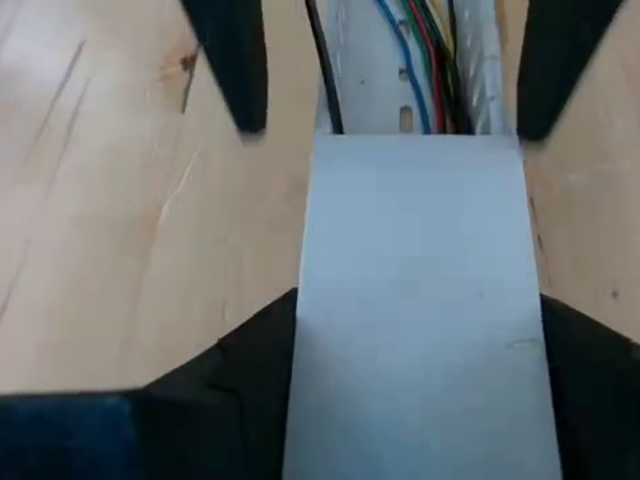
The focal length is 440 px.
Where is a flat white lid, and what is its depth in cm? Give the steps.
Pixel: (416, 307)
Endpoints: (298, 304), (539, 304)
Apparent span = 539 − 298 = 241 px
Physical span ≈ 4.7 cm
Distance from the camera = focal length × physical span ÷ apparent span = 440 × 4.7 ÷ 241 = 8.6 cm
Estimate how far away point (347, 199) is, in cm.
9.3
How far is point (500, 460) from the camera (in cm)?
7.4
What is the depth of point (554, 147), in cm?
16.2
